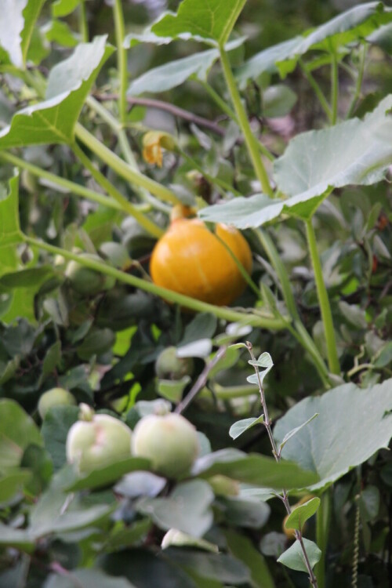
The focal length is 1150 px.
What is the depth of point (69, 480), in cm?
96.6
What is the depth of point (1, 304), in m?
1.657
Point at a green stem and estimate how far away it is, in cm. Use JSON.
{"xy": [161, 292], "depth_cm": 161.3}
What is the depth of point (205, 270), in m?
1.651
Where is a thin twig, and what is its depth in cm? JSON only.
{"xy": [166, 109], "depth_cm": 197.6}
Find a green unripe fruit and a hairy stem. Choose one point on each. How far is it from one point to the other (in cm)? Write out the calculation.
Green unripe fruit: at (166, 443), depth ~ 96.9 cm
Hairy stem: at (323, 300), depth ~ 151.1 cm
Offset in the image plane ~ 22.5 cm
Depth offset = 151.1 - 96.9 = 54.2 cm
Total distance = sqrt(offset in the image plane**2 + depth offset**2) = sqrt(22.5**2 + 54.2**2) = 58.7 cm
